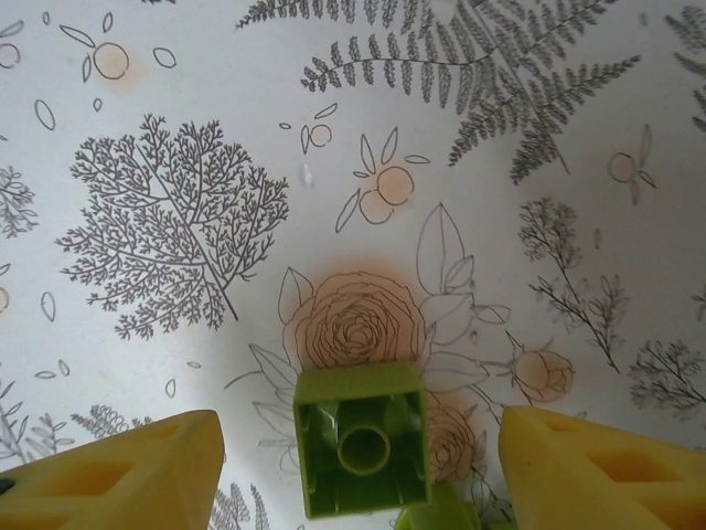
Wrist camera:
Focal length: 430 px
| closer to gripper tips (the table cover at (199, 99), the green brick at (362, 453)) | green brick |
